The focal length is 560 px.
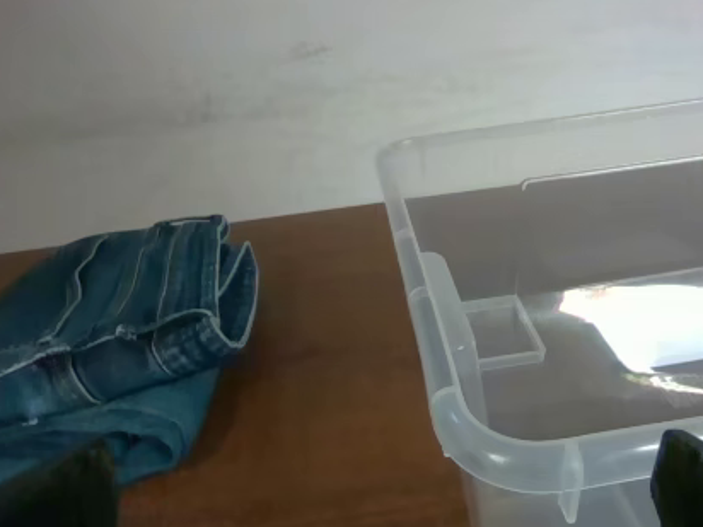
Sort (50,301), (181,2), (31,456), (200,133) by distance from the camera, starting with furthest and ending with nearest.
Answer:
(200,133), (181,2), (50,301), (31,456)

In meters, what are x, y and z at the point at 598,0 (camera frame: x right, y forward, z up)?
(0.242, 0.525, 0.258)

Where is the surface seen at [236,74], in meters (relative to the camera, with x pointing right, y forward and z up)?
(-0.113, 0.558, 0.187)

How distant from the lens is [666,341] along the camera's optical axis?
0.347 m

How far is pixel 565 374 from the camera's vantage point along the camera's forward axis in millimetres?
337

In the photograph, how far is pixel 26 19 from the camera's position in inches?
21.08

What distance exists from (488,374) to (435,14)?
0.361 m

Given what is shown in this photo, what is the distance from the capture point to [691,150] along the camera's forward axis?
1.196 feet

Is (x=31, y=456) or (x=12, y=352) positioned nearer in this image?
(x=31, y=456)

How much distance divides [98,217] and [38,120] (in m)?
0.113

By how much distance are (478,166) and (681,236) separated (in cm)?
17.1

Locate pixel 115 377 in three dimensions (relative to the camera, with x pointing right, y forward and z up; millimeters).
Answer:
(-133, 322, -65)

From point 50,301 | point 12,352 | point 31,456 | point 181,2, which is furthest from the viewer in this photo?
point 181,2

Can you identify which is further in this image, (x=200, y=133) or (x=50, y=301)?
(x=200, y=133)

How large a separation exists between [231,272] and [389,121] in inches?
10.17

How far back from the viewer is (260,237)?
1.939 ft

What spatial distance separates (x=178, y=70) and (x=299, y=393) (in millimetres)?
360

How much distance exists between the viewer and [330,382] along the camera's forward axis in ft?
1.226

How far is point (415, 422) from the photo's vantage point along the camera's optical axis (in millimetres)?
330

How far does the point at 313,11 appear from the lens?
530 millimetres

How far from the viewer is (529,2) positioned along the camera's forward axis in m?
0.526

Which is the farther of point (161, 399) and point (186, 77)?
point (186, 77)

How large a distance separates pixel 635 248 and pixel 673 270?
0.042m
